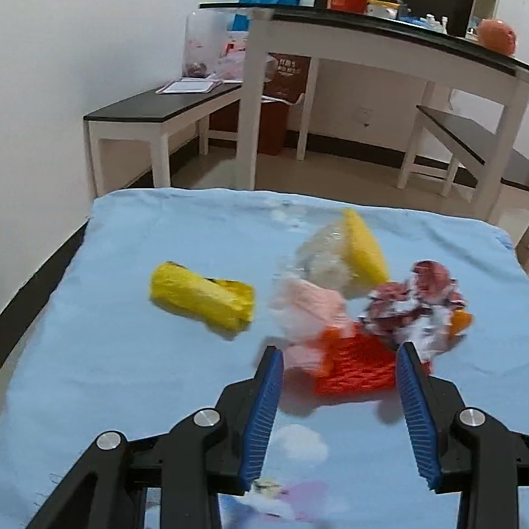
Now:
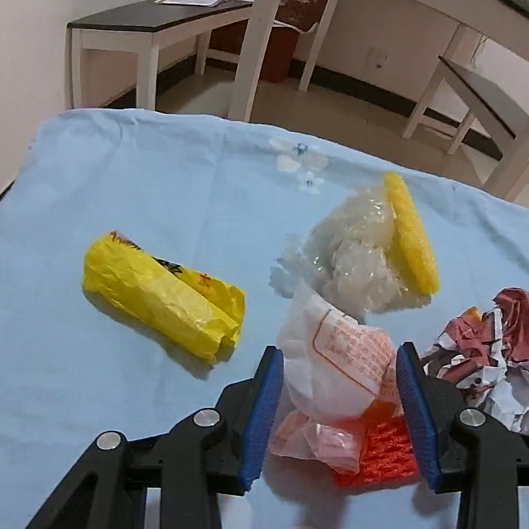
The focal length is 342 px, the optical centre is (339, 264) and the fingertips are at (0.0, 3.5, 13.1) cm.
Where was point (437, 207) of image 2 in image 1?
[393, 230]
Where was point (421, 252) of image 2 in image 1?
[367, 253]
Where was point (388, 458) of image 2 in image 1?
[348, 374]
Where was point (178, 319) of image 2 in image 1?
[214, 302]
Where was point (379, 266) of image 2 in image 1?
[336, 263]
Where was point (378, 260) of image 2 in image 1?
[335, 260]
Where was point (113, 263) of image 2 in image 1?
[171, 276]
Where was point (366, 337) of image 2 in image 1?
[323, 292]
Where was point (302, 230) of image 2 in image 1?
[289, 252]
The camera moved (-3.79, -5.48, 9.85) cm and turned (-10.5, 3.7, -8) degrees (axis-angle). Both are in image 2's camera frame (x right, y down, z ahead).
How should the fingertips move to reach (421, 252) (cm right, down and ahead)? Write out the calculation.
Same point in image 1: (367, 253)
Lens distortion: small
With the camera's turn undone = (367, 253) rotated by (10.5, -3.7, 8) degrees = (351, 192)
Parallax in x = 351 - 421 = -70 px
Pixels from centre = 351 - 339 = 12 px
Depth = (focal length · move right - pixels from centre · move ahead) / parallax = (342 · (-3.79) - 12 · 9.85) / (-70) = (-1296.18 - 118.2) / (-70) = -1414.38 / (-70) = 20.2 cm
Right of the camera ≈ 5.0 cm
Down from the camera ≈ -0.8 cm
Offset = (right, down, depth) - fingertips = (5.0, -0.8, 20.2) - (0.0, 3.5, 13.1) = (5.0, -4.3, 7.1) cm
Is that point where the fingertips would close? no
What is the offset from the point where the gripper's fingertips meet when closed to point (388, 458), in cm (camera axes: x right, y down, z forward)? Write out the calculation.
Same point in image 1: (348, 374)
Lens distortion: too large to triangulate
Estimated depth ≈ 13.4 cm
Right of the camera ≈ 2.2 cm
Down from the camera ≈ 8.6 cm
Offset = (right, down, depth) - fingertips = (2.2, 8.6, 13.4) - (0.0, 3.5, 13.1) = (2.2, 5.1, 0.3) cm
Is that point where the fingertips would close? no
